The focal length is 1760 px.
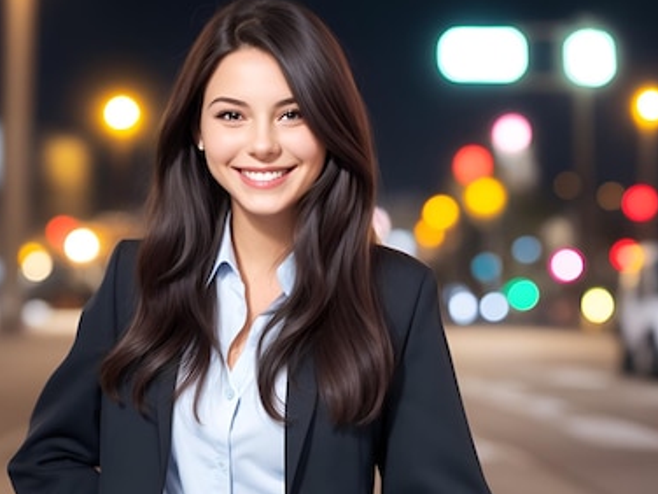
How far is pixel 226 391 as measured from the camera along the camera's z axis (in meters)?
2.58

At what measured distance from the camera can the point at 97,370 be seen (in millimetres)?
2624

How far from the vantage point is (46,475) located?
105 inches

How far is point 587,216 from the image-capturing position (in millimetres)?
43718

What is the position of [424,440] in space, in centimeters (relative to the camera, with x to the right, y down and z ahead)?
(14, 28, 250)

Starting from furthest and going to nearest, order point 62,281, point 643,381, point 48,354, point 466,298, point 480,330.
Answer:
point 62,281, point 466,298, point 480,330, point 48,354, point 643,381

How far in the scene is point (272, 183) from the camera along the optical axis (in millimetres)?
2686

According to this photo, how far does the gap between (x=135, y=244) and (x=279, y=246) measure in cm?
23

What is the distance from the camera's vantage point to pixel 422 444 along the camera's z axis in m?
2.50

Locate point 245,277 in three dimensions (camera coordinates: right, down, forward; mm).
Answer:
(-130, 48, 2749)

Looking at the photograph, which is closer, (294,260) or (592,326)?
(294,260)

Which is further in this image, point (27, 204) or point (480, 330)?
point (480, 330)

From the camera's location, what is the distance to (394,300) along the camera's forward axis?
260 centimetres

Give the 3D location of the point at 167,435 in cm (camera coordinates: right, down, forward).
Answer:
(-23, 27, 252)

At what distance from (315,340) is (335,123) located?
1.11 ft

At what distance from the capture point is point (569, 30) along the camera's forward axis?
28.9m

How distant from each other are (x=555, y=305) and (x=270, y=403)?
52.6 metres

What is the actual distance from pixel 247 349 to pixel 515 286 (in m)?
60.2

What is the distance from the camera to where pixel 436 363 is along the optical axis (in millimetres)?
2540

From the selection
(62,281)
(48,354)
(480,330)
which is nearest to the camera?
(48,354)

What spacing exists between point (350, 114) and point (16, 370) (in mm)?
19552

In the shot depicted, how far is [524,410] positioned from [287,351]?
45.6 feet

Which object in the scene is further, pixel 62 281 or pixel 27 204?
pixel 62 281
